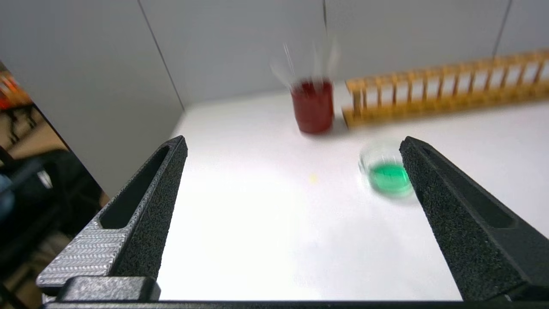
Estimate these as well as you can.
1. How far does the point at column 199, row 185 lie from the point of view of this shot? Answer in a sentence.
Looking through the camera, the point at column 199, row 185 is about 50.0 centimeters away.
2. How far does the point at column 41, row 165 lie from the point of view of this shot? Answer in a sentence.
Looking through the camera, the point at column 41, row 165 is about 104.4 centimeters away.
3. How far does the point at column 196, row 245 lie from the point of view of this shot? Answer in a sentence.
Looking through the camera, the point at column 196, row 245 is about 39.7 centimeters away.
4. How far does the point at column 251, row 98 lie from the point of view of this shot? Answer in a sentence.
Looking through the camera, the point at column 251, row 98 is about 73.3 centimeters away.
